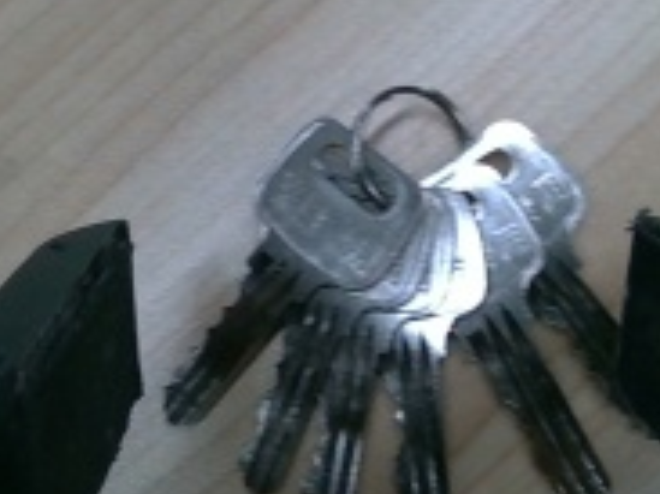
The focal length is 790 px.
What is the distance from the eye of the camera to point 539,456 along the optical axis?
0.381ft

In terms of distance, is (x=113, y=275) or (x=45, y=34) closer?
(x=113, y=275)

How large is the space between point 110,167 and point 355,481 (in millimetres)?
63

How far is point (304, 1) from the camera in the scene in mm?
127

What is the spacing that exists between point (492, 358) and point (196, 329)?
0.045 metres

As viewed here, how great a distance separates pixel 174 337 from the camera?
122 millimetres

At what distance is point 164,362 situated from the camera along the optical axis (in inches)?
4.80

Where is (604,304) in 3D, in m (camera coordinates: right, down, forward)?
(0.041, 0.008, 0.118)

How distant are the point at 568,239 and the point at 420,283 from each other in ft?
0.076

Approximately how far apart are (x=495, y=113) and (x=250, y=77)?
39mm

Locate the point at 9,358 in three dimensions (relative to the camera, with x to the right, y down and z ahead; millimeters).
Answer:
(-28, 10, 67)

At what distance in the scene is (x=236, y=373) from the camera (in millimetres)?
120

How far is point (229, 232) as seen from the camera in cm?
12.4

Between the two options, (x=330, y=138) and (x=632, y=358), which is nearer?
(x=632, y=358)

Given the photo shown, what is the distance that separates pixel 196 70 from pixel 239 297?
0.038 meters

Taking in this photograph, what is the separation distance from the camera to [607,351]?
0.117 meters

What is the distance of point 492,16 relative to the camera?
124mm

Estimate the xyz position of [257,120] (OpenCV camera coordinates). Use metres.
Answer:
(-0.012, -0.020, 0.125)

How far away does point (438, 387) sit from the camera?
4.60 inches
